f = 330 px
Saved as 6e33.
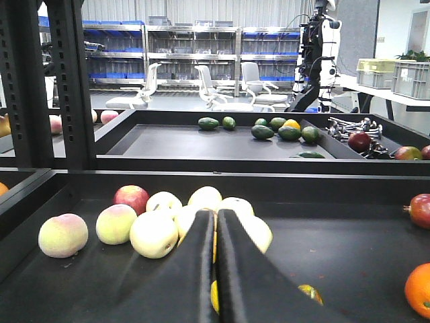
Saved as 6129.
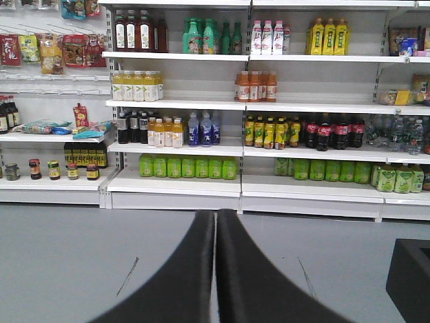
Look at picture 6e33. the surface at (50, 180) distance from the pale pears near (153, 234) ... 14 inches
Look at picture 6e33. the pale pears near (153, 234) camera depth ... 22 inches
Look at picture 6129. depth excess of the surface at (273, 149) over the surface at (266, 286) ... 82 inches
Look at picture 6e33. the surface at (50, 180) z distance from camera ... 31 inches
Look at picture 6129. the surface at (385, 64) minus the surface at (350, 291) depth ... 26 inches
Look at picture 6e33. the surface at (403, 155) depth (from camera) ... 41 inches
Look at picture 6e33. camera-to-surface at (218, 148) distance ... 48 inches
